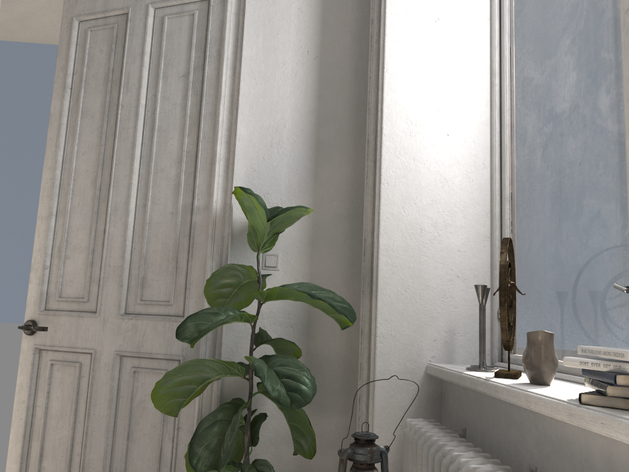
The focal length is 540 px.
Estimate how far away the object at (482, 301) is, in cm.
185.4
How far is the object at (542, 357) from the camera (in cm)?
146.7
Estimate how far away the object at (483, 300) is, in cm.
197.4
